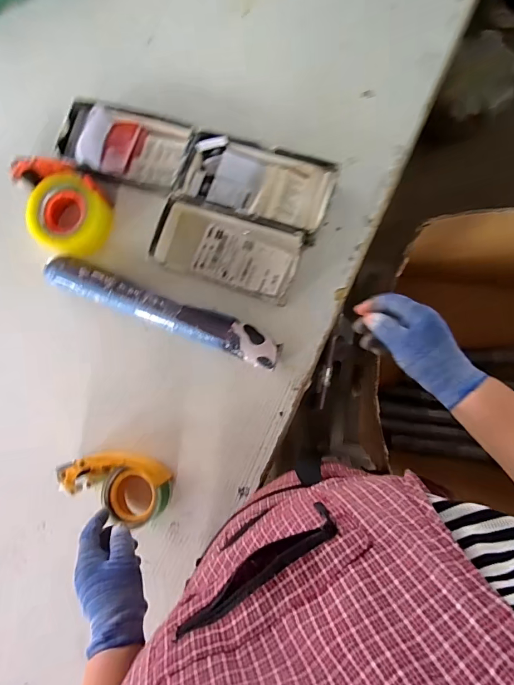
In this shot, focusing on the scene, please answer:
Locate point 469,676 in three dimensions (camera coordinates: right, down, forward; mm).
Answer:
(95, 150, 174)

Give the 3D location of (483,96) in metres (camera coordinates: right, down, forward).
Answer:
(0.695, -0.754, 1.198)

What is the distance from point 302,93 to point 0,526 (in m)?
0.829

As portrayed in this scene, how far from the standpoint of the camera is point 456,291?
4.913 ft

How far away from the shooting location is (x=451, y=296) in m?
1.512

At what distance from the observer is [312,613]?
23.1 centimetres

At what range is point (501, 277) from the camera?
1.351 m

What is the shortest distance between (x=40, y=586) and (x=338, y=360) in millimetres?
898

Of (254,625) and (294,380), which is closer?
(254,625)

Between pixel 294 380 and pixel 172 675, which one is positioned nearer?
pixel 172 675

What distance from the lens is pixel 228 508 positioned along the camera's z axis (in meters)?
0.566

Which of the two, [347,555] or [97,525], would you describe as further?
[97,525]

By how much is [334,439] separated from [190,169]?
2.943 feet

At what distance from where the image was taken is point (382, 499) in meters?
0.281

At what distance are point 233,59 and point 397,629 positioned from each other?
0.760 metres

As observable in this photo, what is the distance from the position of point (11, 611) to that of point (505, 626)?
69.6 centimetres

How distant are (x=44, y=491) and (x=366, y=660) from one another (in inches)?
22.76

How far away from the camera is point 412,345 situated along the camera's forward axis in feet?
1.359

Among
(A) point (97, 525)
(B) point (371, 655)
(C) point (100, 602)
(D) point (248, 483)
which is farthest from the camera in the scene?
(D) point (248, 483)

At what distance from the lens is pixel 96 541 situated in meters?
0.475

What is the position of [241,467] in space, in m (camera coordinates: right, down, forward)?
(-0.022, 0.184, 0.573)

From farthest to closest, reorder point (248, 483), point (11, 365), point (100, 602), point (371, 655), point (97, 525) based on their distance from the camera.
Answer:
1. point (11, 365)
2. point (248, 483)
3. point (97, 525)
4. point (100, 602)
5. point (371, 655)

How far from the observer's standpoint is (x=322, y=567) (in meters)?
0.249
